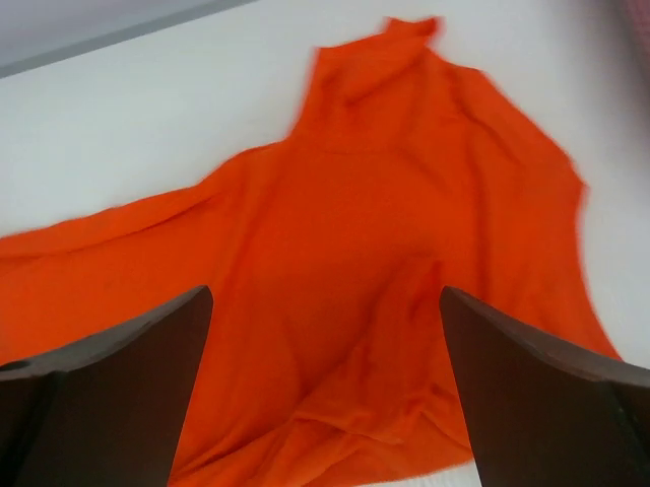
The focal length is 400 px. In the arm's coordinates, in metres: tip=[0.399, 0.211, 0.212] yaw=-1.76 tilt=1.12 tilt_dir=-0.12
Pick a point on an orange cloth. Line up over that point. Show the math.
Orange cloth: pixel (411, 183)
Going straight down, the gripper lands at: (359, 321)
Error right in the image ≈ 0.049 m
Error up in the image ≈ 0.120 m
Image right, in the arm's axes = (cos(yaw), sin(yaw)) = (cos(-1.76), sin(-1.76)) = (-0.188, -0.982)
Image up, in the arm's axes = (-sin(yaw), cos(yaw)) = (0.982, -0.188)
Move = error right × image right + error up × image up = 0.049 × (-0.188, -0.982) + 0.120 × (0.982, -0.188) = (0.109, -0.071) m
Target = tip + move = (0.399, 0.211) + (0.109, -0.071) = (0.508, 0.140) m
Length of the move = √(0.109² + (-0.071)²) = 0.130 m
Lined up to begin with (within 0.02 m)? 0.130 ≥ 0.02, so no
